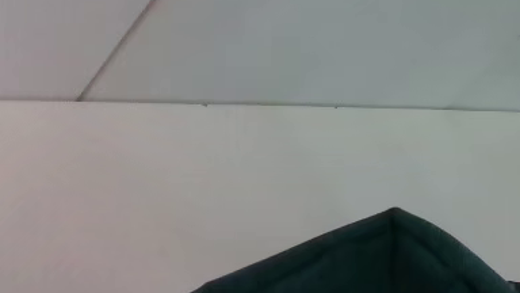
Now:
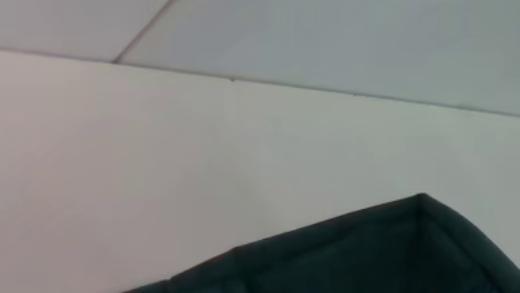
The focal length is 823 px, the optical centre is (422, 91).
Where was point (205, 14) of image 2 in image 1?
[168, 41]
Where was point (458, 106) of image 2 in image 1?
[444, 108]
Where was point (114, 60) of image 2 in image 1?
[79, 97]
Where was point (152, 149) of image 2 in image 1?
[124, 186]
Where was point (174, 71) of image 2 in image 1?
[143, 101]
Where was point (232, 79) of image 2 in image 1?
[205, 103]
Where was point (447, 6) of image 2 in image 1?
[421, 10]
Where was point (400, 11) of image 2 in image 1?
[372, 20]
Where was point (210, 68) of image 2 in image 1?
[181, 95]
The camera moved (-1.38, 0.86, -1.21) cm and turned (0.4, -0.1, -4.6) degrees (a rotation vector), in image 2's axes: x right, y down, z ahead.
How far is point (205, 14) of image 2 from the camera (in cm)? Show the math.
In image 1: (168, 41)
Lens distortion: small
Corrected for the turn = (168, 41) rotated by (-0.4, 0.1, 4.6) degrees = (174, 27)
Shift in x = 174 − 205 = -31 px
Pixels from centre = 174 − 422 = -248 px
Depth = (focal length × move right − pixels from centre × move ahead) / shift = (823 × (-1.38) − (-248) × (-1.21)) / (-31) = (-1135.74 − 300.08) / (-31) = -1435.82 / (-31) = 46.3 cm
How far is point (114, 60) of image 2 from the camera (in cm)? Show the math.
In image 1: (79, 97)
Lens distortion: small
Corrected for the turn = (79, 97) rotated by (-0.4, 0.1, 4.6) degrees = (81, 75)
Shift in x = 81 − 114 = -33 px
Pixels from centre = 81 − 422 = -341 px
Depth = (focal length × move right − pixels from centre × move ahead) / shift = (823 × (-1.38) − (-341) × (-1.21)) / (-33) = (-1135.74 − 412.61) / (-33) = -1548.35 / (-33) = 46.9 cm
